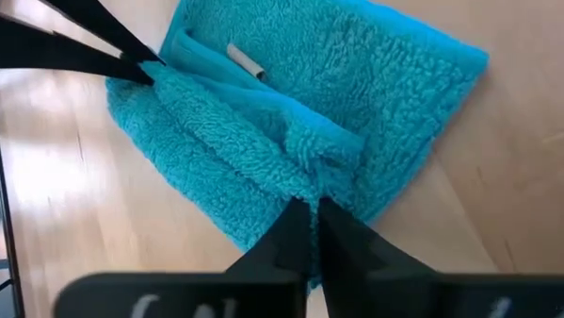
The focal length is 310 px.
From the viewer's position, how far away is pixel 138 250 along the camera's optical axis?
20.1 centimetres

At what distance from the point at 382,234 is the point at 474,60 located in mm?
60

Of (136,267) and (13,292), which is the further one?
(13,292)

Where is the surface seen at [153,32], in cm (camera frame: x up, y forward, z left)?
(7.8, 19.1, 8.0)

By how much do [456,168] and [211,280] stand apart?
0.082 meters

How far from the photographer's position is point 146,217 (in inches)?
7.67

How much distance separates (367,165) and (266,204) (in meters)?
0.042

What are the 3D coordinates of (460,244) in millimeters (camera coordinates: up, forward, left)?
(-26, 90, -53)

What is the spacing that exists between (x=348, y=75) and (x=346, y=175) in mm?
37

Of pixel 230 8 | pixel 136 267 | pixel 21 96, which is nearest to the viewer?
pixel 230 8

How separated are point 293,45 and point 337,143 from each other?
0.158ft

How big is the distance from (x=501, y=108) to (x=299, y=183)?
0.065 metres

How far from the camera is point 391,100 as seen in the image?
0.103m

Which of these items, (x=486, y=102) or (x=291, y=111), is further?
(x=291, y=111)

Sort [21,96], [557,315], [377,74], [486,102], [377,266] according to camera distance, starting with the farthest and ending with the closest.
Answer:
[21,96], [377,74], [486,102], [377,266], [557,315]

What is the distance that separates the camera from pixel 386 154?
0.103 m

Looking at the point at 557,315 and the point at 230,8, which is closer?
the point at 557,315

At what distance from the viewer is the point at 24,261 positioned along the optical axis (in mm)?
358

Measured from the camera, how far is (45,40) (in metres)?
0.138

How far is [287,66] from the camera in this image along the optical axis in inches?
5.09

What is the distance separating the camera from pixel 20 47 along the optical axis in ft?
0.434

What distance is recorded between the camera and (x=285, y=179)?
11.4 cm

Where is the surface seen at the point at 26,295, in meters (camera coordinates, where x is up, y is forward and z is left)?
(-0.158, 0.352, 0.295)
